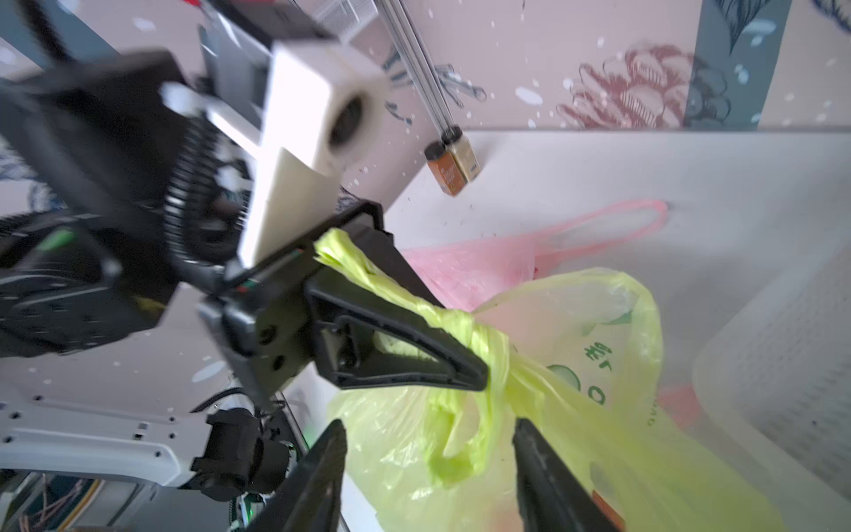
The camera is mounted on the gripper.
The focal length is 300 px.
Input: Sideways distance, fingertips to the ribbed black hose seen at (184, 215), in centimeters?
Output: left: 11.2 centimeters
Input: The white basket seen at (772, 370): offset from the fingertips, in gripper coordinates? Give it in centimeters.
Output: right: 30.8 centimeters; down: 11.2 centimeters; forward: 13.9 centimeters
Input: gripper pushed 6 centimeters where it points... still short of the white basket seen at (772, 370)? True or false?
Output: true
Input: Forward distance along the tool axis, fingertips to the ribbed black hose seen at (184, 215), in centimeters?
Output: 6.8 centimeters
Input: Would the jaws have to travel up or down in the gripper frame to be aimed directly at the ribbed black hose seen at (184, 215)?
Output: up
